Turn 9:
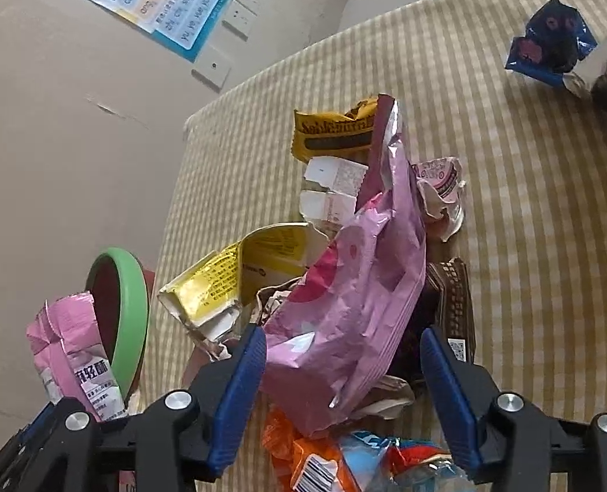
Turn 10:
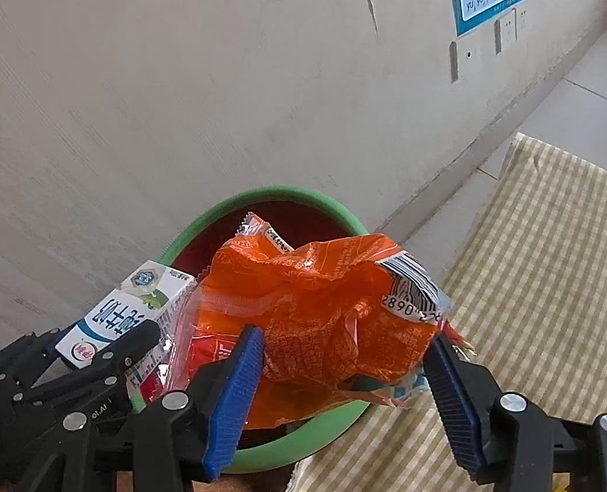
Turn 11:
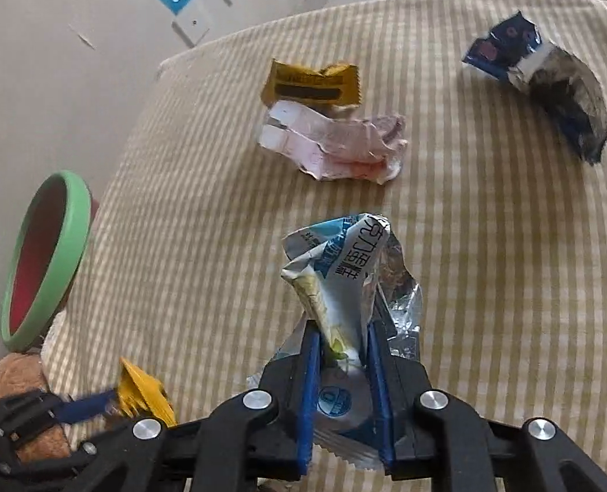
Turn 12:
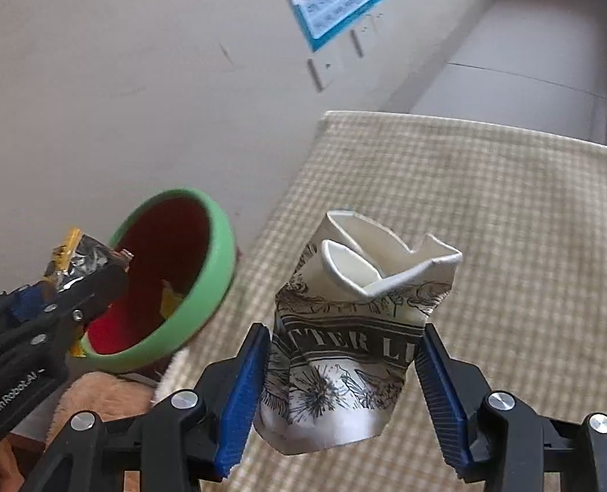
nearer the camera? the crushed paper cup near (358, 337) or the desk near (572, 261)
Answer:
Closer: the crushed paper cup
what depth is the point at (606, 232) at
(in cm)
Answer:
Somewhere near 22.7 cm.
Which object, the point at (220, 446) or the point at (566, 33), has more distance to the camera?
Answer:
The point at (566, 33), it's more distant.
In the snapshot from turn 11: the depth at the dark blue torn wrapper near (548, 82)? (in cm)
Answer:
That's 14.8 cm.
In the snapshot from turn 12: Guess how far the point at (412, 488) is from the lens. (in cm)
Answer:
Close to 19.7 cm.
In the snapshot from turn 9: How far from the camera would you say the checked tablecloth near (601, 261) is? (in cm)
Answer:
Somewhere near 12.1 cm.
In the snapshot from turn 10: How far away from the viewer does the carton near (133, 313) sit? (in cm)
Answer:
Roughly 21.9 cm from the viewpoint.
